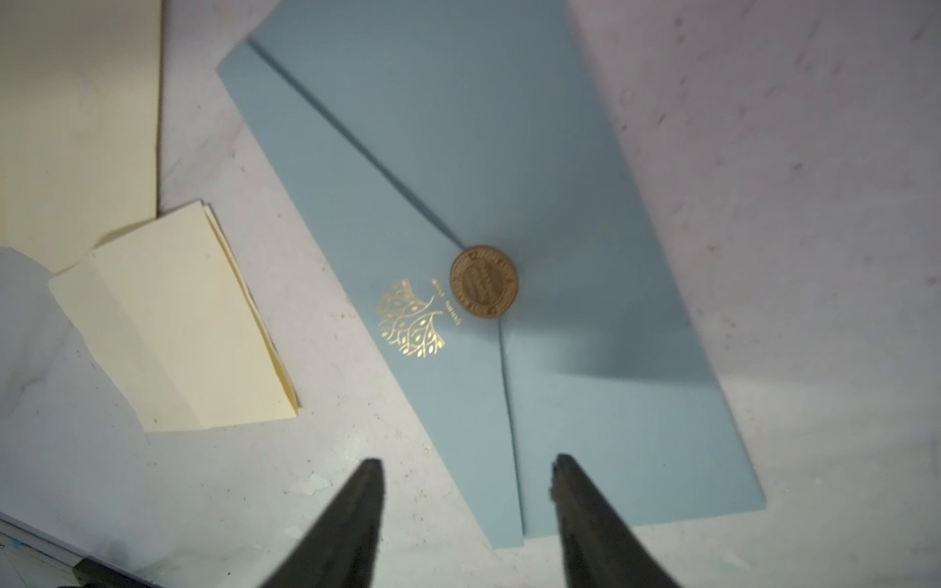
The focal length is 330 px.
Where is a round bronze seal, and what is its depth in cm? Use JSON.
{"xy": [484, 282], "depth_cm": 12.3}
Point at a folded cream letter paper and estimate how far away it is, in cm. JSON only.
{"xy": [173, 321], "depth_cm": 17.9}
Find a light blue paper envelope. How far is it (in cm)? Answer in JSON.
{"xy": [458, 152], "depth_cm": 11.2}
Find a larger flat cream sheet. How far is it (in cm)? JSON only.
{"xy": [76, 102], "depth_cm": 15.1}
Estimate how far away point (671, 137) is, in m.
0.095
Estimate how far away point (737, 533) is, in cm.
12.5
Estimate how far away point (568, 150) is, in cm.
10.3
